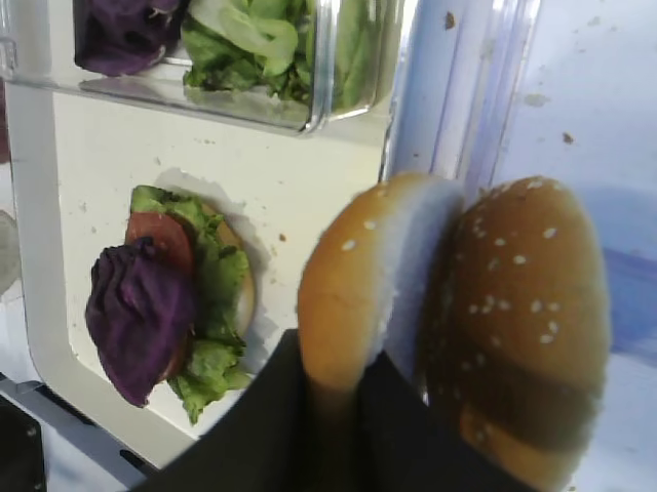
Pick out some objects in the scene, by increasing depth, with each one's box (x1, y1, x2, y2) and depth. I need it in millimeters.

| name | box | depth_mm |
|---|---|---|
| clear plastic container | [0, 0, 396, 133] | 194 |
| green lettuce | [182, 0, 385, 110] | 209 |
| purple cabbage leaf | [85, 238, 196, 407] | 228 |
| purple cabbage leaf | [75, 0, 189, 77] | 238 |
| red tomato slice | [125, 212, 194, 276] | 245 |
| green lettuce | [130, 186, 249, 423] | 250 |
| white tray | [9, 87, 387, 466] | 316 |

